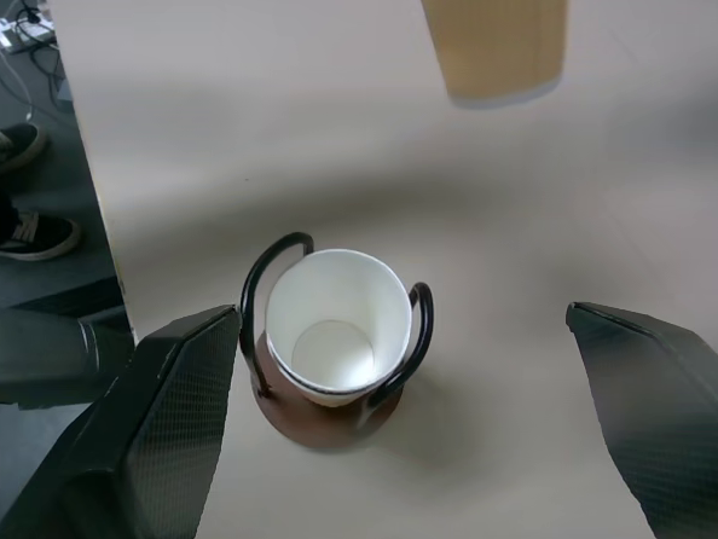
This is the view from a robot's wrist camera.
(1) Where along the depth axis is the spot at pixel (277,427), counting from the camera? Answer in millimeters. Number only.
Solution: 319
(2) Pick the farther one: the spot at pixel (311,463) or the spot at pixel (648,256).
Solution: spot at pixel (648,256)
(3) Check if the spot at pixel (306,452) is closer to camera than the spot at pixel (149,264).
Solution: yes
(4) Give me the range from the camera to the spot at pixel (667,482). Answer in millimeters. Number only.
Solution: 71
